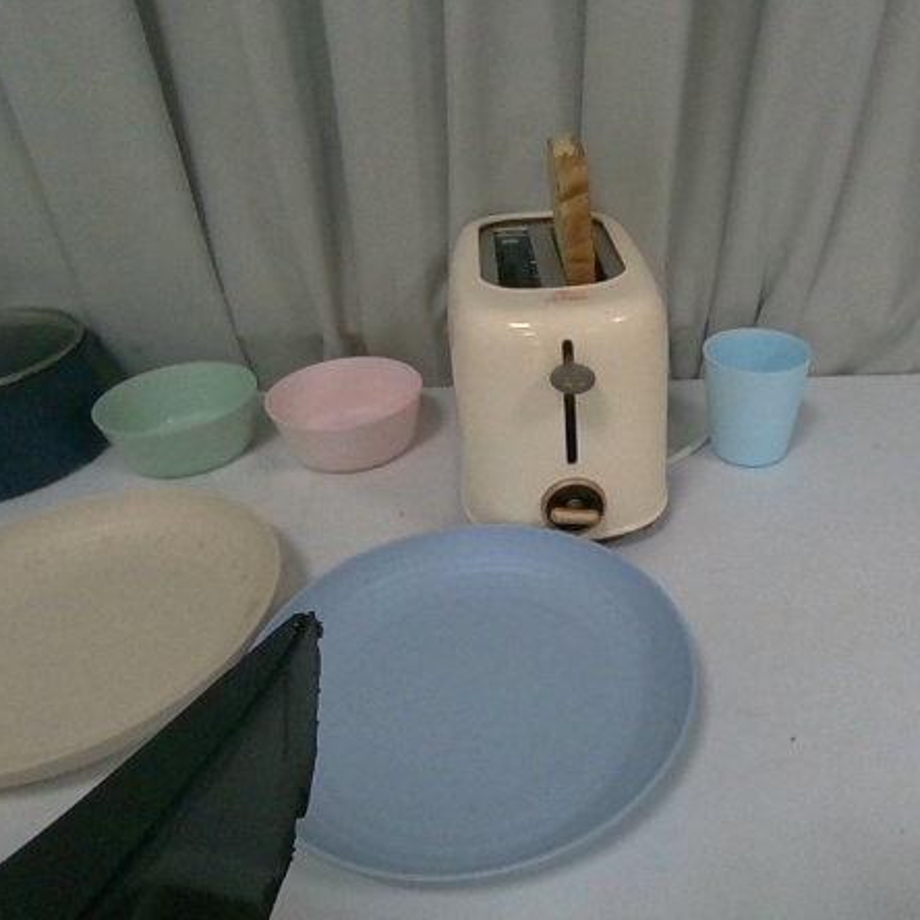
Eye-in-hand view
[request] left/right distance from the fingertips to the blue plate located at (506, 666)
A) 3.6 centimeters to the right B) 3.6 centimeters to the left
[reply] B
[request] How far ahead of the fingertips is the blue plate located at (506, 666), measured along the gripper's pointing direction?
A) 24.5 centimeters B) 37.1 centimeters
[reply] A
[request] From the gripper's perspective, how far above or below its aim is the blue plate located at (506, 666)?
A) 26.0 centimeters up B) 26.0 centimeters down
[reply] B
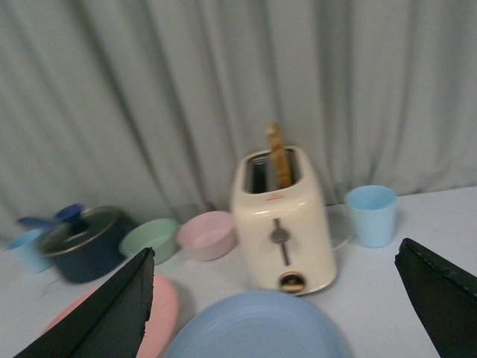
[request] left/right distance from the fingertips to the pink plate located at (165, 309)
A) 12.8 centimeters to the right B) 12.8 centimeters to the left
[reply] B
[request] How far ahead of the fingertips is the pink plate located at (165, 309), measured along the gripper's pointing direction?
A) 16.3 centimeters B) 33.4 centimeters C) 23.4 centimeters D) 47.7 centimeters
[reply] C
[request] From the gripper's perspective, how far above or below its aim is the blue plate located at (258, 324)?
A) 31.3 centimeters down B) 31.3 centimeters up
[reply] A
